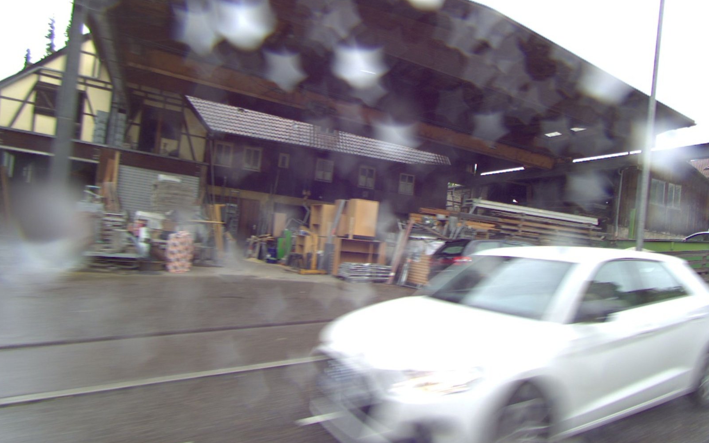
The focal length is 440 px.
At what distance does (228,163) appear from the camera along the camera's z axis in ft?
80.2

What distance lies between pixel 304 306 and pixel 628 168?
66.1 ft

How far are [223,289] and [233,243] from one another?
544 inches

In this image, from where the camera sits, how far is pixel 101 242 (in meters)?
10.3

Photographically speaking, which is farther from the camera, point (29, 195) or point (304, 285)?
point (29, 195)

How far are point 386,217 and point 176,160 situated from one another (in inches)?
499

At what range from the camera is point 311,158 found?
83.6 feet

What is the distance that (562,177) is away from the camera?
86.0 ft

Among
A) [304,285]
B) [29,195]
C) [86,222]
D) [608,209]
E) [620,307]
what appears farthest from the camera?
[29,195]

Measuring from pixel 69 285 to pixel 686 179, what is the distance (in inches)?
1078

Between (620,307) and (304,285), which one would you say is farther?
(304,285)

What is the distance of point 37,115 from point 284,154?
11.3 m

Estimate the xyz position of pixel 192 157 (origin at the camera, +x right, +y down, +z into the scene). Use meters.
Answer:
(-7.63, -2.88, 20.99)

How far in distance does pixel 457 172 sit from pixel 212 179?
16.1 m

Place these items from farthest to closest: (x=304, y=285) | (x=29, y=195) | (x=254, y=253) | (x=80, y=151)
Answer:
(x=29, y=195) → (x=80, y=151) → (x=254, y=253) → (x=304, y=285)

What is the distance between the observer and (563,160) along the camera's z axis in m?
23.0

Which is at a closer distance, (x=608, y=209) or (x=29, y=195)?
(x=608, y=209)

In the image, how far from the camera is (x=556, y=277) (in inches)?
197

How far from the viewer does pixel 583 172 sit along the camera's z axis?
26.3 meters

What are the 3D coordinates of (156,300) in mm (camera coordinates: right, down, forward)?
(-3128, 1197, 6963)

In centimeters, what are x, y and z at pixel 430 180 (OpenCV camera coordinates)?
(480, -249, 2751)

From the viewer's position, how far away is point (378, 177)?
26.6m

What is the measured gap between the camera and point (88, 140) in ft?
62.9
